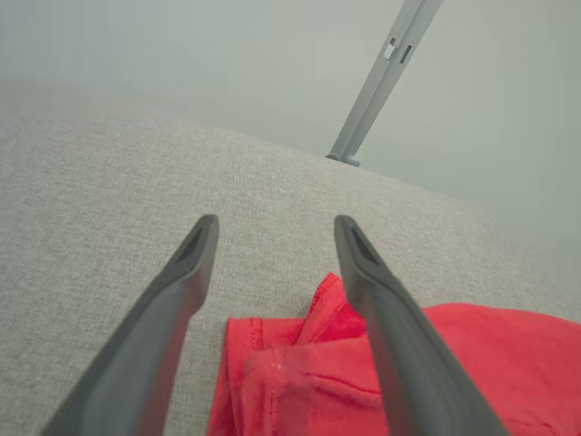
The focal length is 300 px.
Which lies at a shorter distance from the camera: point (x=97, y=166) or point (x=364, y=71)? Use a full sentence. When point (x=97, y=166) and point (x=364, y=71) are compared by distance to the camera, the closer is point (x=97, y=166).
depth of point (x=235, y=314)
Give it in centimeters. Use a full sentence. The distance between the camera and point (x=235, y=314) comes out to 17.2 cm.
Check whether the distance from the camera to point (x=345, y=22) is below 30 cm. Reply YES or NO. NO
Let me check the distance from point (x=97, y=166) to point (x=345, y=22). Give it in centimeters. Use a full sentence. The actual distance between point (x=97, y=166) and point (x=345, y=22) is close to 52.5 cm.
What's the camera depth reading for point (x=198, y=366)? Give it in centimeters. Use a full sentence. Relative to the camera, point (x=198, y=366) sits at a depth of 14.6 cm.
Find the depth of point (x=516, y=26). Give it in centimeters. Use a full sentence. In camera coordinates, point (x=516, y=26) has a depth of 57.5 cm.
